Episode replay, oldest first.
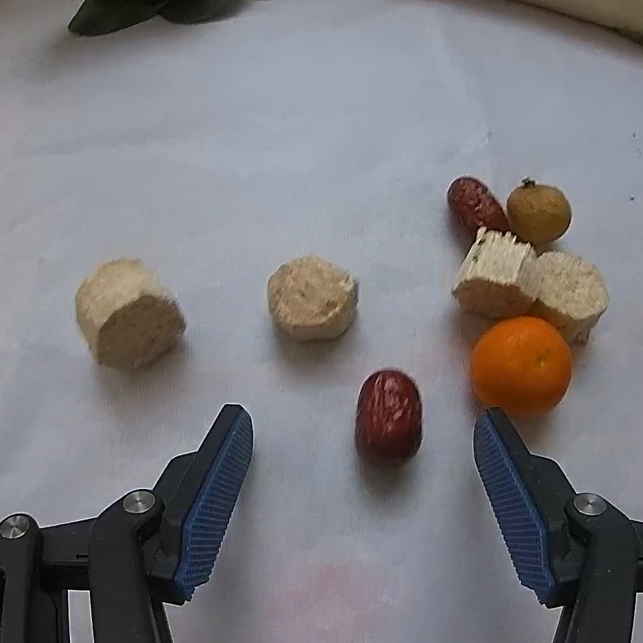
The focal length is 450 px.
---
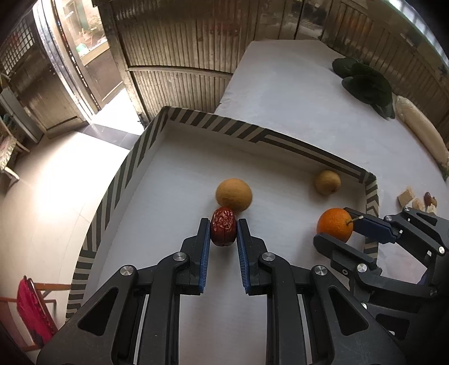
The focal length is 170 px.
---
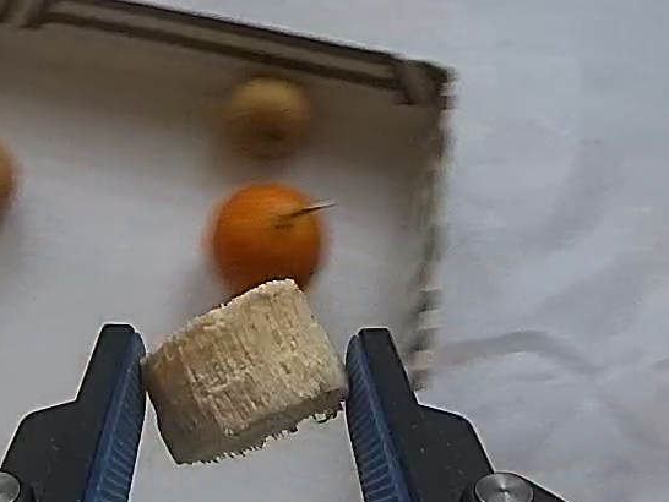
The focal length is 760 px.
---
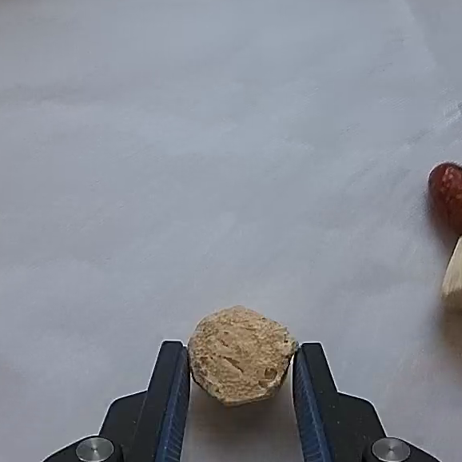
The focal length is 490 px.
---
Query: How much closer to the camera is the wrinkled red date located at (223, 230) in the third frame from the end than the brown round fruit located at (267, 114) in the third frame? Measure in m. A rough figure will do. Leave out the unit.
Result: 0.11
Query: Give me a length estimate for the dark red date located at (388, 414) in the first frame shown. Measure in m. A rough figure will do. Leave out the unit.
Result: 0.03
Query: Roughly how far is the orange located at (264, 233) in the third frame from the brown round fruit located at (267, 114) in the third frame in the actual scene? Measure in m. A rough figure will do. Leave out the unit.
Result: 0.04
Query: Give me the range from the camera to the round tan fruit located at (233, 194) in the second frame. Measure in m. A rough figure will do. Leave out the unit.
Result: 0.12
